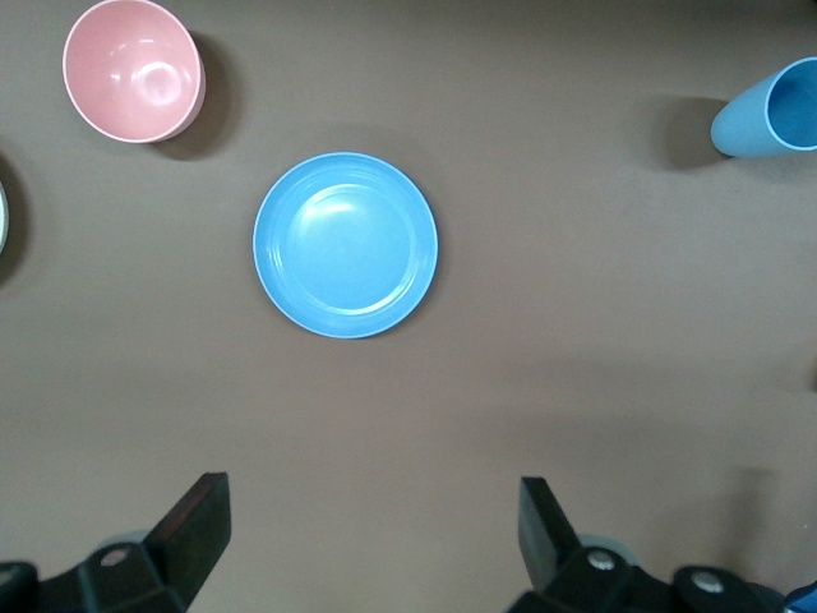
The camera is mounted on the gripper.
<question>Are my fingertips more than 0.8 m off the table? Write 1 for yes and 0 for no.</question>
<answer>0</answer>
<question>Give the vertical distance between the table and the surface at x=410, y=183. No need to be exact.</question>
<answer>It's 0.02 m up.</answer>
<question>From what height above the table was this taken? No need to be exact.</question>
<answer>The camera is at 0.56 m.</answer>
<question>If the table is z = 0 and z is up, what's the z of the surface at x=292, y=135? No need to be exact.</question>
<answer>Its height is 0.00 m.</answer>
